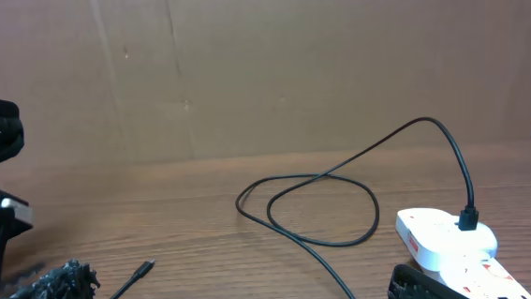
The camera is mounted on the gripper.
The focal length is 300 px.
The arm's lateral step to align the jaws with the socket at (x=447, y=246) is 18.5 centimetres to the right.
To be level with the socket at (x=447, y=246), the gripper must still advance 14.9 centimetres.
